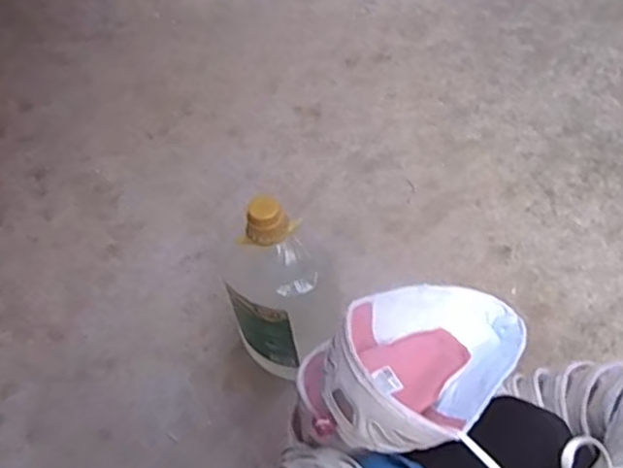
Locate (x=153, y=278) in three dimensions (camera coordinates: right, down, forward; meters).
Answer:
(-0.294, 0.082, 1.171)

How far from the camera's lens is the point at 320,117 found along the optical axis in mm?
1411

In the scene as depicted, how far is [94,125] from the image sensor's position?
1.437 m

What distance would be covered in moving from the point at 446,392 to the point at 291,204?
2.267 ft

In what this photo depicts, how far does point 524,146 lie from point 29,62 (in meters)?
1.217

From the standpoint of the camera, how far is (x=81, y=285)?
46.65 inches

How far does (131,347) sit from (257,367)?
0.774 feet

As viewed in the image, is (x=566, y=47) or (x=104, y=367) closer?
(x=104, y=367)

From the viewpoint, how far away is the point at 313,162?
1328 millimetres

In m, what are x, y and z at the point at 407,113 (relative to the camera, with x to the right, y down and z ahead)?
(0.211, -0.266, 1.385)

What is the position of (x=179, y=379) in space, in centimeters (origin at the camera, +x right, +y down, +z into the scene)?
(-22.0, 24.1, 104.3)

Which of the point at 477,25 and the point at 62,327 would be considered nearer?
the point at 62,327

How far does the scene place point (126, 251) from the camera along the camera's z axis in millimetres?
1224

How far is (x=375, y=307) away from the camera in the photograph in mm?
632

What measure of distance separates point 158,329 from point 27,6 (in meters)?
1.166

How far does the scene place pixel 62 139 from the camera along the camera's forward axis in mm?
1419

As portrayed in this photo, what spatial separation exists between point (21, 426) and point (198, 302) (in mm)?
342

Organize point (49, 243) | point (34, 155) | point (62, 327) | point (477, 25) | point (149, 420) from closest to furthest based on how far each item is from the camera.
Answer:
point (149, 420), point (62, 327), point (49, 243), point (34, 155), point (477, 25)

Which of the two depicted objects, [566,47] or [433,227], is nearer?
[433,227]

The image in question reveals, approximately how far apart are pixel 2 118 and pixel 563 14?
1.375 meters

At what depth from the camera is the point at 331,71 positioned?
1.488 meters

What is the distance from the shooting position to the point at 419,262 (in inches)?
44.98

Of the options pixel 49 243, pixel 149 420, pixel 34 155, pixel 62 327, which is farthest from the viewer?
pixel 34 155
